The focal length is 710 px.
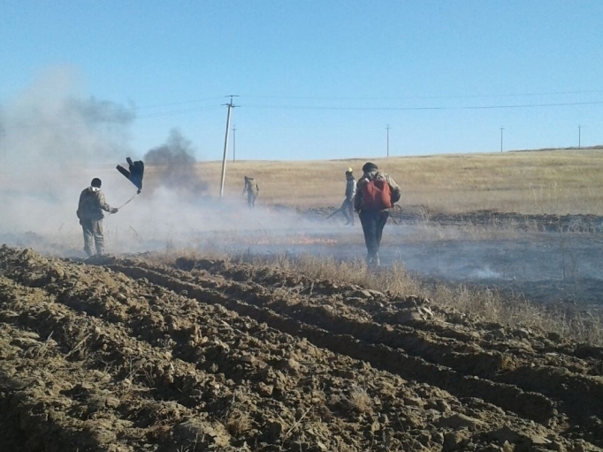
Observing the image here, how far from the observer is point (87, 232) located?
54.7 feet

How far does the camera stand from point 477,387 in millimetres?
5866

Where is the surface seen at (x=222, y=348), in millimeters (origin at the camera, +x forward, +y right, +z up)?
(6682, -748, -1154)

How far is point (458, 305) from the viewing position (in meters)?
9.16

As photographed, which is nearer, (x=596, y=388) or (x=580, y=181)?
(x=596, y=388)

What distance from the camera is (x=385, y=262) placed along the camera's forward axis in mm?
14732

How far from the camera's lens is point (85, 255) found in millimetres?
18772

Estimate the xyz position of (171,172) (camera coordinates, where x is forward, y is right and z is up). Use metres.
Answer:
(37.58, -6.87, 2.81)

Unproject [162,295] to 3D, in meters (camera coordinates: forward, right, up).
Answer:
(9.79, -1.93, -0.97)

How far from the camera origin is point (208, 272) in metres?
12.3

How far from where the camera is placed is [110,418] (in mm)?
5052

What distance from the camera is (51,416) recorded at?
16.8 ft

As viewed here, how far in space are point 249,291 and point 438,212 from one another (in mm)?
20385

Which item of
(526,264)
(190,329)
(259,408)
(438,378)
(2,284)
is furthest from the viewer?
(526,264)

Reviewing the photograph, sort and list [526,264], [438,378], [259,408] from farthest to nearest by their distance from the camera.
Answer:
[526,264] > [438,378] > [259,408]

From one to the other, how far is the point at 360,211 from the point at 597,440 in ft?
29.8

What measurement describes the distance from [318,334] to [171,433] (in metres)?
3.07

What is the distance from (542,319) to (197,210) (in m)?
25.6

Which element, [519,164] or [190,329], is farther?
[519,164]

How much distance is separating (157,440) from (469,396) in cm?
252

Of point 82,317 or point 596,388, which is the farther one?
point 82,317

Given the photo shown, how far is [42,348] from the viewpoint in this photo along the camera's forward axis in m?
6.81

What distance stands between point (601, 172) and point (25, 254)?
159 feet
